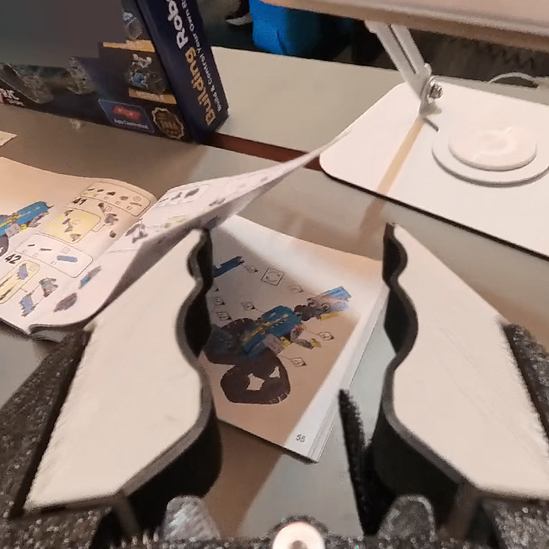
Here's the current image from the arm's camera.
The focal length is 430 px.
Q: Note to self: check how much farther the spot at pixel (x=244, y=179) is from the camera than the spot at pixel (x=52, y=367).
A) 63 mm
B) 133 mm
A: B
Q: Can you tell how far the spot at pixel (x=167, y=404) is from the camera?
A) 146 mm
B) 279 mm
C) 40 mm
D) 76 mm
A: D
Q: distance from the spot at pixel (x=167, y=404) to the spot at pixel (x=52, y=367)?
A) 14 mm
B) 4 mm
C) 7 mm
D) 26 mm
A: D
